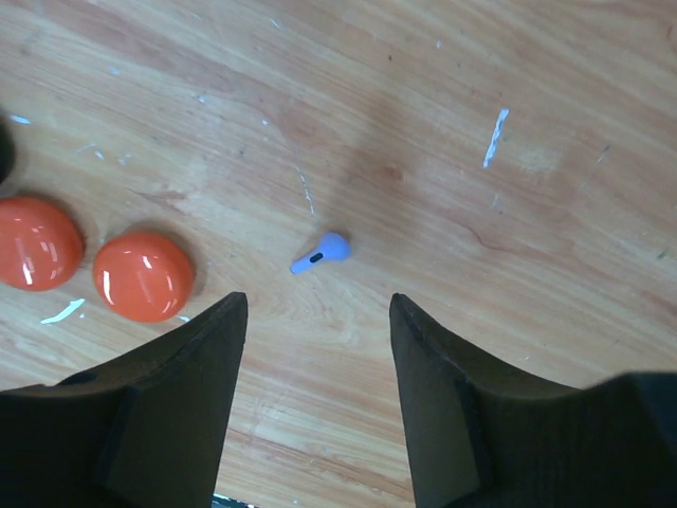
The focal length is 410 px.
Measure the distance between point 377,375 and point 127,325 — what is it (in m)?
0.148

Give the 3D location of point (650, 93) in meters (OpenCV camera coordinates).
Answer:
(0.135, -0.068, 0.175)

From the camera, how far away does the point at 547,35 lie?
0.549 ft

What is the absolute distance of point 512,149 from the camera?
7.36 inches

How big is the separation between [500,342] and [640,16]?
0.163m

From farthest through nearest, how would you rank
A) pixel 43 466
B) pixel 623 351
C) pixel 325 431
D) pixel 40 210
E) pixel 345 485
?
pixel 345 485
pixel 325 431
pixel 623 351
pixel 40 210
pixel 43 466

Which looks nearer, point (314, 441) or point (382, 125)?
point (382, 125)

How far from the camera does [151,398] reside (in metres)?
0.073

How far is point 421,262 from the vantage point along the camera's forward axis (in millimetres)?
212

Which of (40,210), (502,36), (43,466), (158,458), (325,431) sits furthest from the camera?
(325,431)

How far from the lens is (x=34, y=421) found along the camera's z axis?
0.047 m

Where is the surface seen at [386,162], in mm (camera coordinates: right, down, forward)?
(24, -41, 192)

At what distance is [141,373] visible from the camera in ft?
0.258

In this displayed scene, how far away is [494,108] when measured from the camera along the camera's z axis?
0.180 metres

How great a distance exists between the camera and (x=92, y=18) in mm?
172

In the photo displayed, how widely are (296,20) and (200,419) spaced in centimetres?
15.4

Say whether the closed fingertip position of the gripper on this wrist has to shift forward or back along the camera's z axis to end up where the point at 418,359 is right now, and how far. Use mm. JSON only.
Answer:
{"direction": "back", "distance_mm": 47}

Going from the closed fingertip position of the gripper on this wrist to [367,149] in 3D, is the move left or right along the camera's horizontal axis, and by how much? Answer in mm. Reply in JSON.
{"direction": "right", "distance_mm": 21}

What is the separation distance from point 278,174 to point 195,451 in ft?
0.429

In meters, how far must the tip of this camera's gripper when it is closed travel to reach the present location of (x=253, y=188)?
0.078

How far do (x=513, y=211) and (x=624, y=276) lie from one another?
7.2cm

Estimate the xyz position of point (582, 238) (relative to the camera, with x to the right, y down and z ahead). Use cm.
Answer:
(12.3, -0.6, 20.3)

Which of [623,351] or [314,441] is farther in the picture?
[314,441]

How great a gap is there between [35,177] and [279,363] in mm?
160

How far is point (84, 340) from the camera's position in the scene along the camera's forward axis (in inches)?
9.53

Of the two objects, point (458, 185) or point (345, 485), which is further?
point (345, 485)

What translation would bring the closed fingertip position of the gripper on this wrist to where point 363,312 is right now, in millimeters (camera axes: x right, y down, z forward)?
(22, 14, 77)
